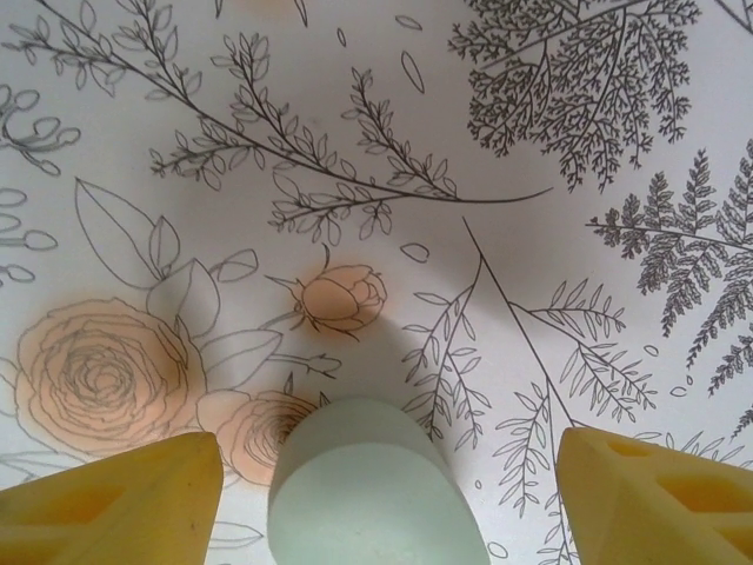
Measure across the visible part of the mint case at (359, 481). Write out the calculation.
Physical size: about 3.8 cm
Endpoints: (272, 481), (454, 481)
Size in the image = 454 - 272 = 182 px
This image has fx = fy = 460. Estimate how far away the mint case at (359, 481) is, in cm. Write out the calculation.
Distance = focal length * physical size / size in the image = 460 * 3.8 / 182 = 9.6 cm
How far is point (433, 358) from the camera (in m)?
0.115
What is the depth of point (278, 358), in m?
0.109
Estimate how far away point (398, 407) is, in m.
0.116
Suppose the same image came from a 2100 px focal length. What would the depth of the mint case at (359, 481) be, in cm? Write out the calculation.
Distance = focal length * physical size / size in the image = 2100 * 3.8 / 182 = 43.8 cm
